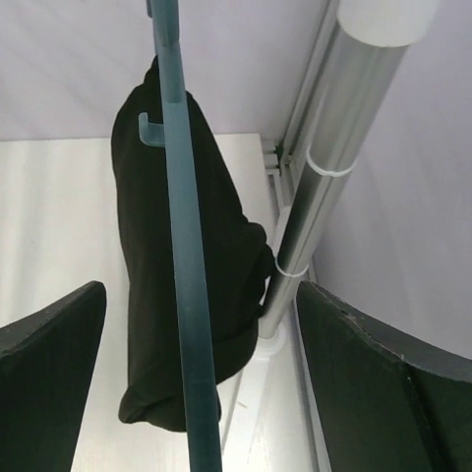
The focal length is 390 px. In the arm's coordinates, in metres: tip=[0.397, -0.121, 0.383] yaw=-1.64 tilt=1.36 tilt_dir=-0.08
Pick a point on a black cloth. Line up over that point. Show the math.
Black cloth: at (237, 253)
Spot straight below the gripper: (200, 291)
Error right in the image ≈ 0.028 m
Error up in the image ≈ 0.061 m
Image right, in the arm's axes = (cos(yaw), sin(yaw)) = (cos(-1.64), sin(-1.64)) = (-0.069, -0.998)
Image up, in the arm's axes = (-sin(yaw), cos(yaw)) = (0.998, -0.069)
Move = error right · image right + error up · image up = 0.028 · (-0.069, -0.998) + 0.061 · (0.998, -0.069) = (0.059, -0.032) m
Target = tip + move = (0.397, -0.121) + (0.059, -0.032) = (0.456, -0.153) m
Distance to move = √(0.059² + (-0.032)²) = 0.067 m
Lined up already (within 0.02 m)? 0.067 ≥ 0.02, so no
